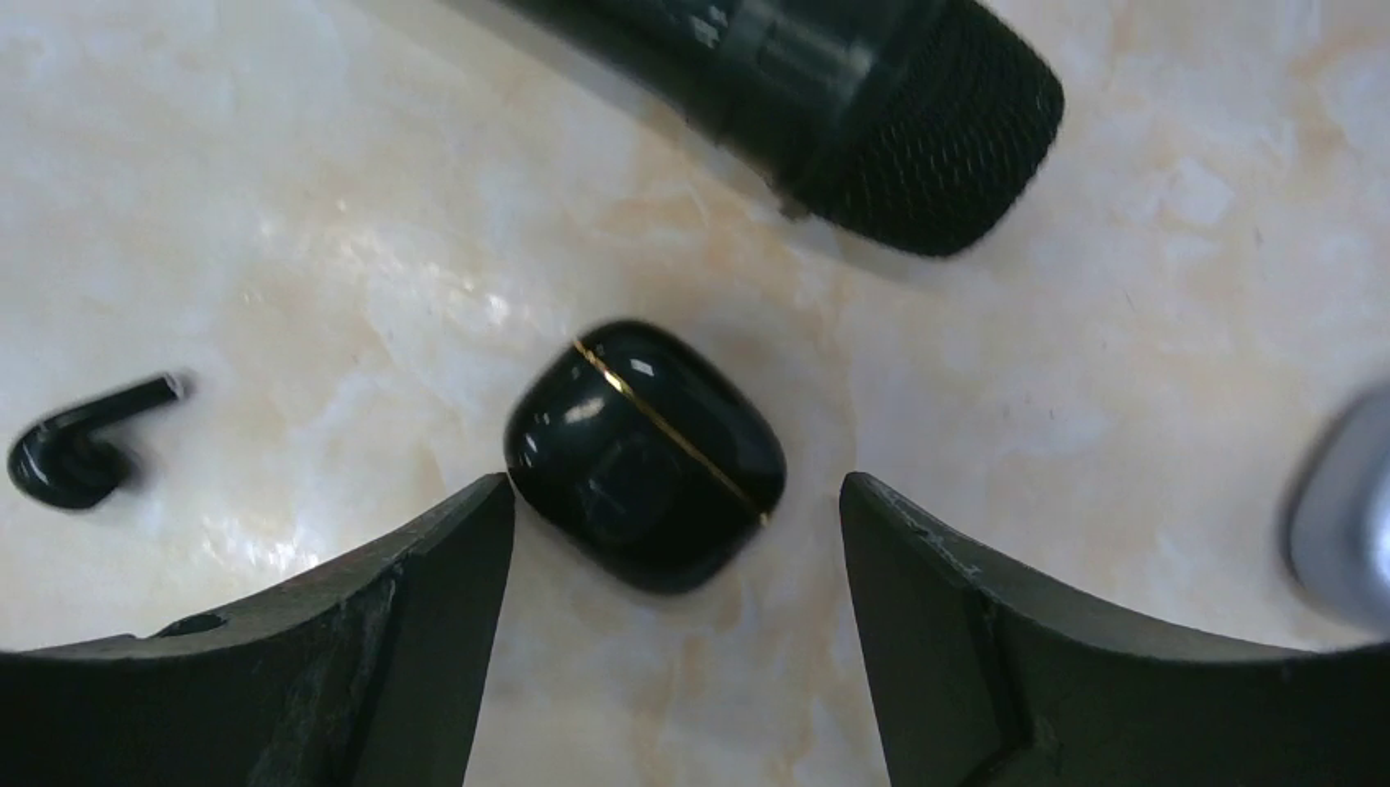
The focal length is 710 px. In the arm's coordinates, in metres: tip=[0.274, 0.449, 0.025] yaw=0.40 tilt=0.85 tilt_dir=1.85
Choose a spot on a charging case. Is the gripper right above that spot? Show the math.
Charging case: pixel (643, 454)
Spot straight below the gripper: (676, 496)
Offset right in the picture ≈ -0.008 m
Offset up in the picture ≈ 0.010 m
Picture right, in the arm's axes = (cos(yaw), sin(yaw)) = (cos(0.40), sin(0.40)) = (0.921, 0.389)
Picture up, in the arm's axes = (-sin(yaw), cos(yaw)) = (-0.389, 0.921)
Move = offset right × picture right + offset up × picture up = -0.008 × (0.921, 0.389) + 0.010 × (-0.389, 0.921) = (-0.011, 0.006) m
Target = tip + move = (0.274, 0.449) + (-0.011, 0.006) = (0.263, 0.455) m
Length of the move = √((-0.011)² + 0.006²) = 0.013 m
Lined up (within 0.02 m)? 0.013 < 0.02, so yes
